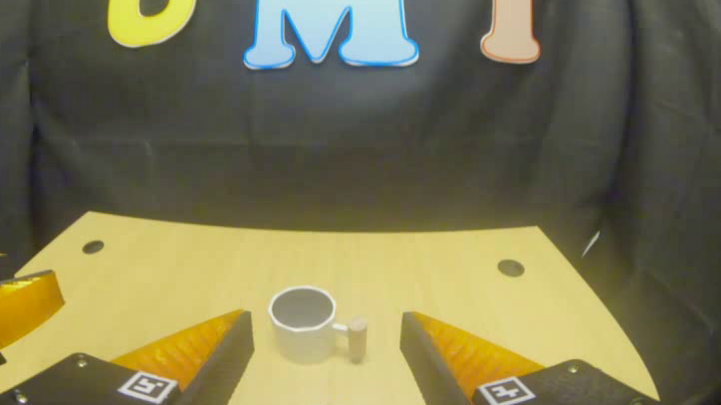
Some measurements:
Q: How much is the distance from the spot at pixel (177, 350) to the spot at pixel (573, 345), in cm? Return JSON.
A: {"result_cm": 52.1}
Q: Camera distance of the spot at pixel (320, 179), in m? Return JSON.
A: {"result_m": 0.686}
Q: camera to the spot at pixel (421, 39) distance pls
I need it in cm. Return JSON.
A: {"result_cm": 55.7}
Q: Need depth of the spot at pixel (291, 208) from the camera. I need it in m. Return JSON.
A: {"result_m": 0.713}
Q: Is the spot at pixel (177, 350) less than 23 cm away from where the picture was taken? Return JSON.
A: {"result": true}
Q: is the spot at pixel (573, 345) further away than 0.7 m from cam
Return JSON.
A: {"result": false}
